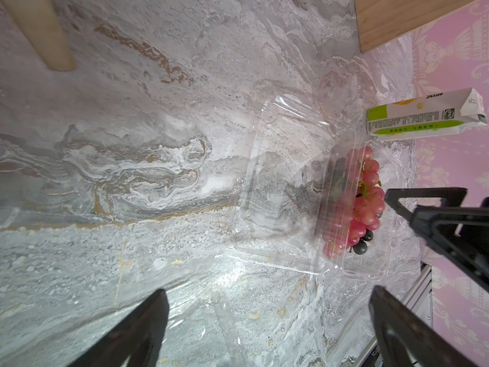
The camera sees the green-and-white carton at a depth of 29.3 centimeters.
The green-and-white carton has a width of 5.4 centimeters.
